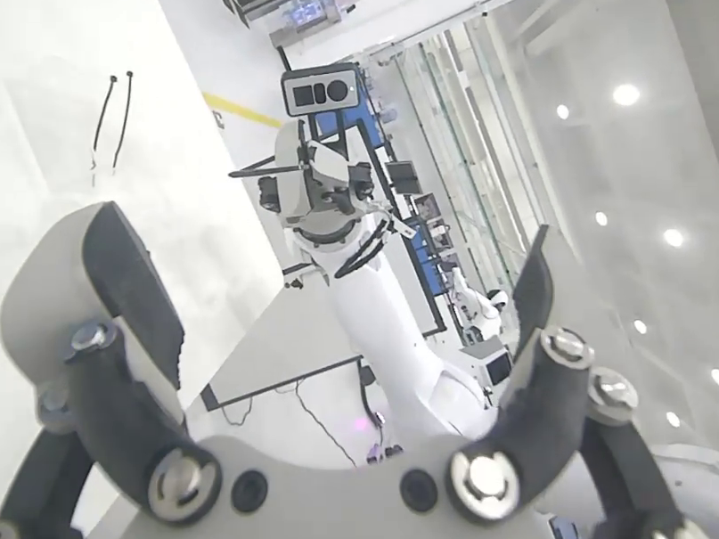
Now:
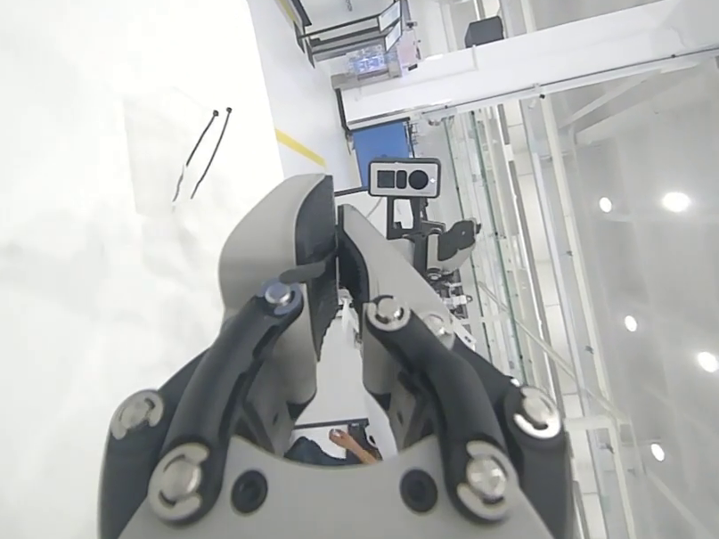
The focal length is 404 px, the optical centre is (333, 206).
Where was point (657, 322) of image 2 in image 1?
[624, 211]
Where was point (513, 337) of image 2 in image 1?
[497, 254]
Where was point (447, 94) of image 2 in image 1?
[391, 30]
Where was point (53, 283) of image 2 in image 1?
out of view
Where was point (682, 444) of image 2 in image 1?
[660, 314]
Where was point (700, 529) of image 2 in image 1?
[685, 383]
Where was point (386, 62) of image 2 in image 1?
[322, 8]
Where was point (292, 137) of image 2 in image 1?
[240, 105]
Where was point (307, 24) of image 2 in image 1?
out of view
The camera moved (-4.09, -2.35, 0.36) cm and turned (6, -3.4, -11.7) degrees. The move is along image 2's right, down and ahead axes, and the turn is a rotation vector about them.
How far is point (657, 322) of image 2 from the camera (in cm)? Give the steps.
Same point in image 1: (624, 211)
Lens distortion: small
Without the rotation = (624, 211) rotated by (-6, 3.4, 11.7) degrees = (655, 320)
Shift in x = 655 - 657 = -2 px, too small to triangulate
Depth ≈ 355.5 cm
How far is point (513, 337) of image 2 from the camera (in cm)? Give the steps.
Same point in image 1: (497, 254)
Lens distortion: small
Without the rotation = (497, 254) rotated by (-6, 3.4, 11.7) degrees = (511, 336)
Shift in x = 511 - 513 = -2 px, too small to triangulate
Depth ≈ 496.9 cm
